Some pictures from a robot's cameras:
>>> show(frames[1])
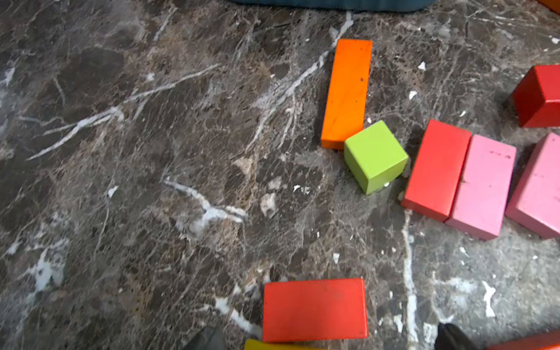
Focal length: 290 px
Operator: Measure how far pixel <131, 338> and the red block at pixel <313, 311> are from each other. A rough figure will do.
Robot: 118 millimeters
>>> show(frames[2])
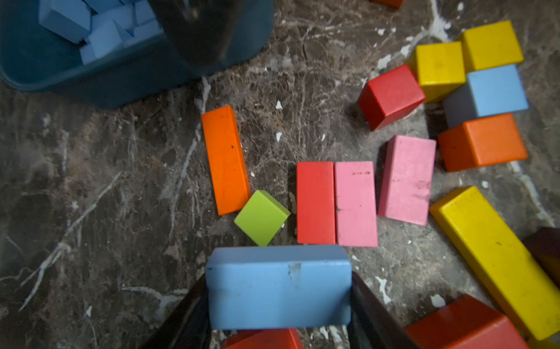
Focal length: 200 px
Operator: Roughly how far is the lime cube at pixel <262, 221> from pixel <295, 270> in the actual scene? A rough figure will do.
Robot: 66 millimeters
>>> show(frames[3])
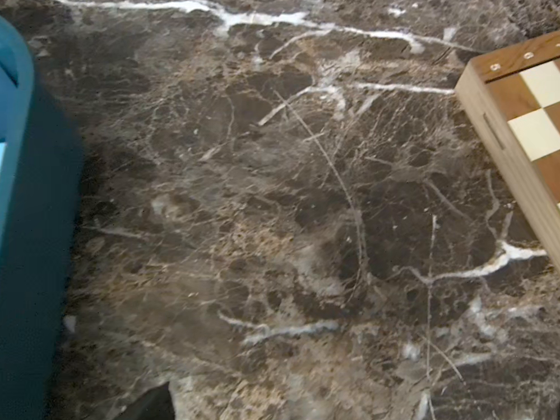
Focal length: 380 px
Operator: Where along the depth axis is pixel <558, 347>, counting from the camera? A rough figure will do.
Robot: 183 millimeters
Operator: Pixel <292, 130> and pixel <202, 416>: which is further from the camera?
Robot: Pixel <292, 130>
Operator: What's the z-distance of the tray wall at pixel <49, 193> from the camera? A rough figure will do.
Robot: 192 millimeters
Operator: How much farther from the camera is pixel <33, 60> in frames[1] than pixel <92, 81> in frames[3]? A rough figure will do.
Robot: 64 millimeters
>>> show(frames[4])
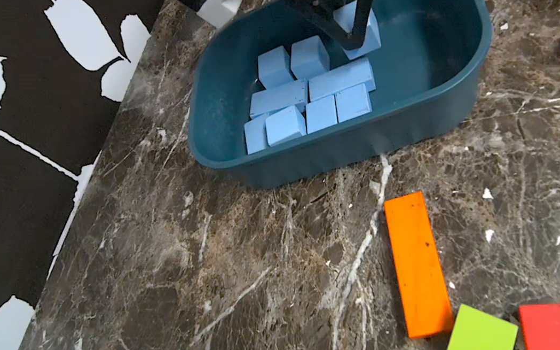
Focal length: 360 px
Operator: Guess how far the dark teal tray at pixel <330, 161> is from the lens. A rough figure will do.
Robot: 283 millimeters
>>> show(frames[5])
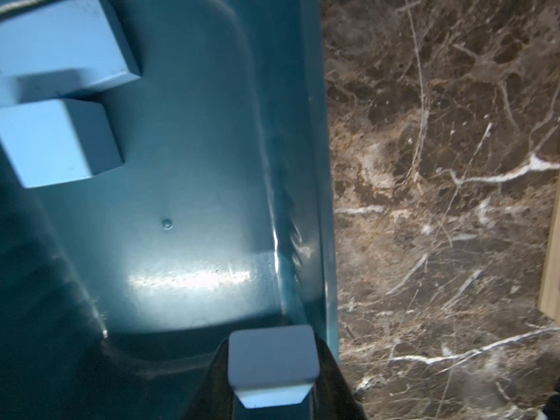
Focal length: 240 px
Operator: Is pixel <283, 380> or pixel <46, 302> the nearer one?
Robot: Pixel <283, 380>
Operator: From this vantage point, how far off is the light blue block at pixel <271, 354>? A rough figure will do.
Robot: 75 millimeters
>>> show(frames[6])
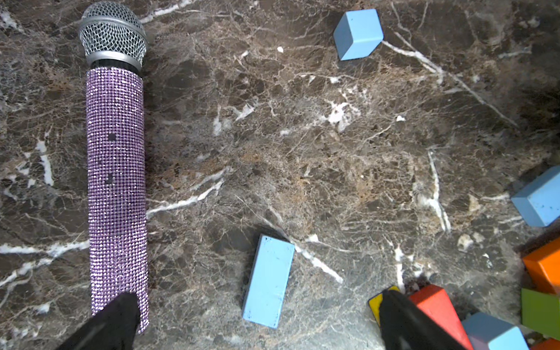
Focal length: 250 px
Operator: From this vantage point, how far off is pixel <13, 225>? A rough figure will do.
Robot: 181 millimeters
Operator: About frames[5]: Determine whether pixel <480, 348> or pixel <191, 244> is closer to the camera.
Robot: Pixel <191, 244>
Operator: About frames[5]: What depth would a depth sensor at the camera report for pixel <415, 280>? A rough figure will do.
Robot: 190 millimeters
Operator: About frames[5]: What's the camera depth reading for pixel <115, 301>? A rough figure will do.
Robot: 152 millimeters
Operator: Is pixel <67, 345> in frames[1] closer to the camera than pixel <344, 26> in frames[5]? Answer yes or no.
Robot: No
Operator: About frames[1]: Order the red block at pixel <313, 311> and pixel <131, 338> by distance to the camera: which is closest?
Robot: The red block at pixel <313, 311>
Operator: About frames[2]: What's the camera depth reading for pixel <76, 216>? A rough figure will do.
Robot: 206 millimeters
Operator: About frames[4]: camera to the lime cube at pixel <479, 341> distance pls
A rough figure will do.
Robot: 177 millimeters
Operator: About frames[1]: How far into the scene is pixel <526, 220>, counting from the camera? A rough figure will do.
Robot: 161 millimeters
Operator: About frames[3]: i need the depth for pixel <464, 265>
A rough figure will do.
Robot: 201 millimeters
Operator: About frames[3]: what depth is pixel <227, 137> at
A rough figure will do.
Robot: 237 millimeters
